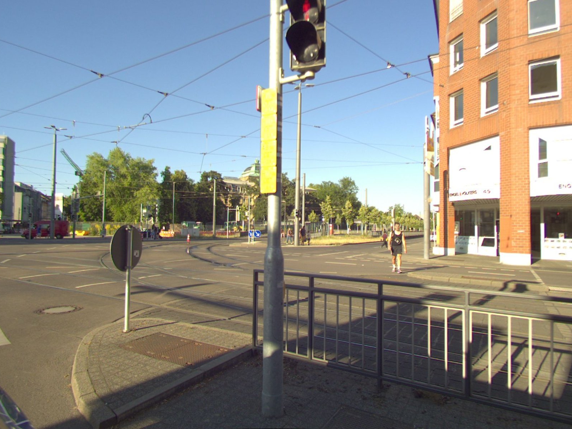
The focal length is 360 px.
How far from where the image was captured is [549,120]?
56.8 ft

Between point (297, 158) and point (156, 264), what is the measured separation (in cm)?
1963

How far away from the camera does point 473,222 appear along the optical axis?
2686cm

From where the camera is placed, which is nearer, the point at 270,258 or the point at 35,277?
the point at 35,277

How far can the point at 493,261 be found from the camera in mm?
19454

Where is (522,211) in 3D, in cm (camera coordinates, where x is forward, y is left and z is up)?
(1775, -1152, 16)

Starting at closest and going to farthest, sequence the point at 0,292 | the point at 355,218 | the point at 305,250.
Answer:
the point at 0,292 < the point at 305,250 < the point at 355,218

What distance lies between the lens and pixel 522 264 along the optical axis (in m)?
17.7

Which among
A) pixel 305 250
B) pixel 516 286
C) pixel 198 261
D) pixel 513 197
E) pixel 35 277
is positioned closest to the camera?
pixel 516 286

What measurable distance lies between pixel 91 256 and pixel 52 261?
3.06 metres

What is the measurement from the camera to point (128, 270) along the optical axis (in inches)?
475

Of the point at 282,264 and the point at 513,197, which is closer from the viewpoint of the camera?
the point at 282,264

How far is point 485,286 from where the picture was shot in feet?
30.8

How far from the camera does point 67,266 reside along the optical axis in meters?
13.5

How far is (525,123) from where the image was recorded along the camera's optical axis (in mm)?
17810

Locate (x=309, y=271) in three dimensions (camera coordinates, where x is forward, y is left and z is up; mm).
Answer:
(12647, -820, -1961)

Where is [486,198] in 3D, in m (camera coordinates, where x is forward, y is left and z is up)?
(19.15, -10.58, 0.82)

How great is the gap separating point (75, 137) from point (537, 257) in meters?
24.7

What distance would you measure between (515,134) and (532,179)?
231cm

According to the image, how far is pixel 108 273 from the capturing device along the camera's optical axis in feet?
36.6

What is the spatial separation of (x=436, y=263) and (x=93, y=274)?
51.6 feet

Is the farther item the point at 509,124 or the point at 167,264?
the point at 509,124

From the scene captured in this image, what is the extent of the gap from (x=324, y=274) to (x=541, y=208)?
19.0 meters
